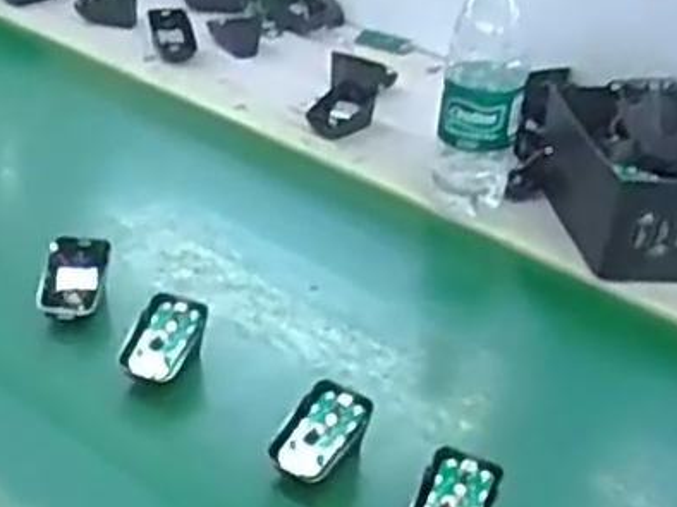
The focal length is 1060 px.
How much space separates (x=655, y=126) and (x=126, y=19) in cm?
62.1

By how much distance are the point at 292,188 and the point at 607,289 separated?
1.054 ft

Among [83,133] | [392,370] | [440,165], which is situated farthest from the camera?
[83,133]

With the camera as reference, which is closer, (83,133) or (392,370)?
(392,370)

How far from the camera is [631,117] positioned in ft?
3.00

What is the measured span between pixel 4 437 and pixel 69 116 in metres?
0.65

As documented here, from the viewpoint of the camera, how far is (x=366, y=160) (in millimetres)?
976

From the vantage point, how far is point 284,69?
1144 millimetres

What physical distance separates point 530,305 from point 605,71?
0.63 m

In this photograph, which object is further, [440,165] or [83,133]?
[83,133]

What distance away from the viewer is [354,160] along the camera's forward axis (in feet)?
3.21

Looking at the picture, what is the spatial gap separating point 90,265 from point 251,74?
41.1cm

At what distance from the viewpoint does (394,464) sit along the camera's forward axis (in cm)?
68.6

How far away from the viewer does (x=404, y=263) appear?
0.93 m

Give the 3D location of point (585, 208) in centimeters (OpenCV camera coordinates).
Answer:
(20.5, -3.6, 89.4)

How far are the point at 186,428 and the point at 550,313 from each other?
0.32 metres

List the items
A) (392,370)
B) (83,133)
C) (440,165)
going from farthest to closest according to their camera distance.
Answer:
(83,133)
(440,165)
(392,370)

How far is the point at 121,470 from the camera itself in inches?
26.37

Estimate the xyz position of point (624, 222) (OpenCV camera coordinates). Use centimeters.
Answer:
(22.1, -2.3, 83.1)

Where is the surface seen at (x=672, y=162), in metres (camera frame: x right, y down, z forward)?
(0.268, -0.072, 0.869)

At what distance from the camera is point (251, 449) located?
689 millimetres

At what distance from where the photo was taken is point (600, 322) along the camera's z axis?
83.5 centimetres
